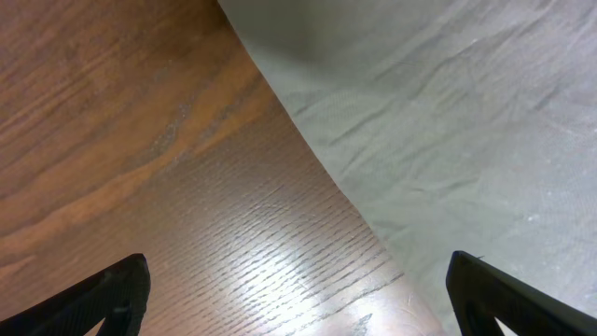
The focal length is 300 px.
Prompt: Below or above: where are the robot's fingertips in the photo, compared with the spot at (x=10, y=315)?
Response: above

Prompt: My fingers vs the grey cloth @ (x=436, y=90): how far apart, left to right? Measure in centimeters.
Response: right by 8.8

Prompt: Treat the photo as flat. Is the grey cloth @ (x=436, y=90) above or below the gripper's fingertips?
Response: above

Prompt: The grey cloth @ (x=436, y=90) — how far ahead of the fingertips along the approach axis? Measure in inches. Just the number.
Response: 4.8

